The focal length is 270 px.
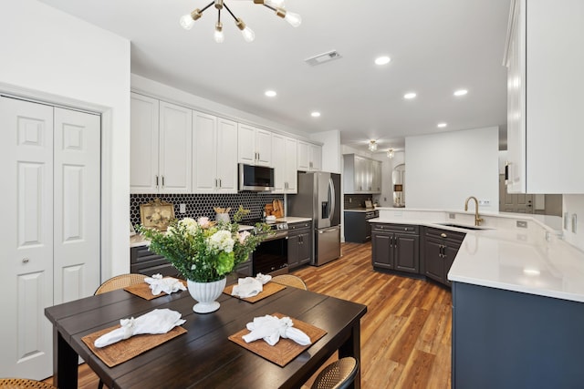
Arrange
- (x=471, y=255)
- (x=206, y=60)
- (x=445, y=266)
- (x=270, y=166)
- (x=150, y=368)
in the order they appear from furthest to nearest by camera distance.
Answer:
(x=270, y=166) > (x=445, y=266) > (x=206, y=60) > (x=471, y=255) > (x=150, y=368)

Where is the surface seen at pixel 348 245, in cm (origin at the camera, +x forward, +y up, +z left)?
(700, -131, -144)

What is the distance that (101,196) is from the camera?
226cm

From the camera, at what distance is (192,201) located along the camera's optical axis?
3.68 metres

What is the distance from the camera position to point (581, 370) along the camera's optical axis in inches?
48.7

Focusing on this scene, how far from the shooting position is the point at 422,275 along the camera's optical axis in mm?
4184

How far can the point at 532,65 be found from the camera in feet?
4.27

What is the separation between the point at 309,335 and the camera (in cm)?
111

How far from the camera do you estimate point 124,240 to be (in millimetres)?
2320

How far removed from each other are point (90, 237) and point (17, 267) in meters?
0.45

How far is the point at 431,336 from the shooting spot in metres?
2.56

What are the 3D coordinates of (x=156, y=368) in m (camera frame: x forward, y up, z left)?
(0.92, -0.58, 0.45)

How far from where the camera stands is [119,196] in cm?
227

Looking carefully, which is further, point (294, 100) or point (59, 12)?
point (294, 100)

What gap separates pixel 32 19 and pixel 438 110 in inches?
189

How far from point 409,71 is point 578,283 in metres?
2.41

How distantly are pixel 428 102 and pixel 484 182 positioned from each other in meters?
2.56

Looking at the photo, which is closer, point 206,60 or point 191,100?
point 206,60

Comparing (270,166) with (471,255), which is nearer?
(471,255)

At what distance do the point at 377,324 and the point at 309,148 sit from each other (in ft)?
11.5

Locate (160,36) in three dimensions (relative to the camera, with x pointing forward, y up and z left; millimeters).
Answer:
(2350, 1355, 1132)

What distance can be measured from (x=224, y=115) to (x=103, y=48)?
1.63m

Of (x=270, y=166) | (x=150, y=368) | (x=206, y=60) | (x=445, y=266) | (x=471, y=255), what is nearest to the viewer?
(x=150, y=368)
